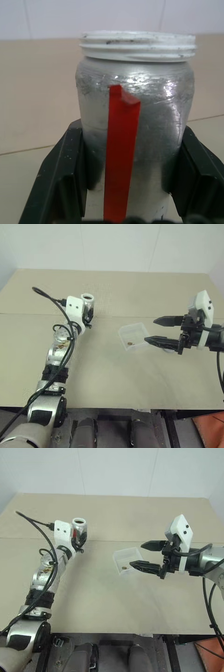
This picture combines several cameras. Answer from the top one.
Question: the camera and the surface at 161,144 less than 0.1 metres apart?
A. No
B. Yes
Answer: B.

Question: how far is the surface at 161,144 from the surface at 98,182 in real life
A. 0.05 metres
B. 0.03 metres
Answer: B.

Question: Report the depth value at the surface at 98,182.
A. 0.11 metres
B. 0.05 metres
C. 0.07 metres
Answer: C.

Question: Estimate how far from the lens the jar at 134,93 is.
A. 0.06 metres
B. 0.04 metres
C. 0.01 metres
D. 0.02 metres
Answer: A.

Question: Could you check if the surface at 97,93 is closer to the camera than 0.02 metres?
A. Yes
B. No
Answer: B.

Question: If I'm looking through this camera, how far away is the surface at 179,213?
A. 0.07 metres
B. 0.04 metres
C. 0.13 metres
D. 0.24 metres
Answer: A.

